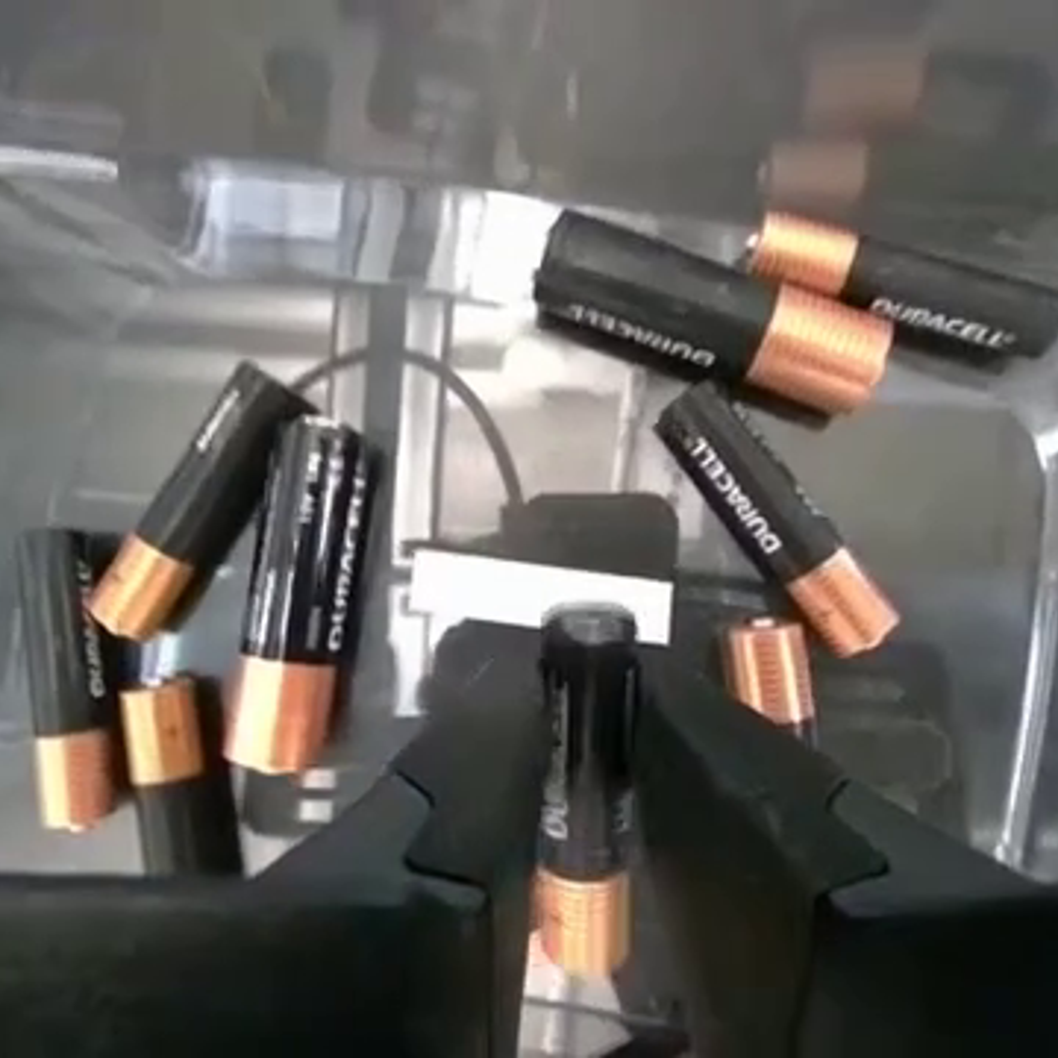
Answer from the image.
<question>If the dark-and-copper battery located at [321, 489] is pushed straight away from the black-and-copper battery located at [783, 533], which way does the dark-and-copper battery located at [321, 489] slide in the image, left or right?</question>
<answer>left</answer>
<question>If the camera image is displayed rotated a half-turn, which side, right or left, would the dark battery located at [66, 645] be on relative to the black-and-copper battery located at [783, 533]?</question>
<answer>right</answer>
<question>Starting your eye at the dark battery located at [66, 645] in the image and moving it to the dark-and-copper battery located at [321, 489], does your gaze move left or right?</question>
<answer>right</answer>
